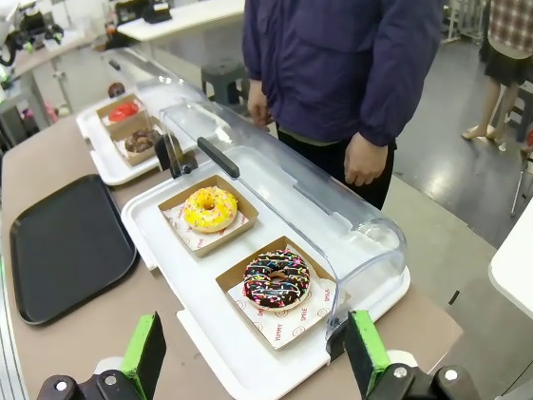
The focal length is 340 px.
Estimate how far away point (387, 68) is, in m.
0.55
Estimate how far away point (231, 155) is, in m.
0.47
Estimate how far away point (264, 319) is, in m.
0.46
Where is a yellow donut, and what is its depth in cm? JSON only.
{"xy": [210, 209], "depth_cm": 60.3}
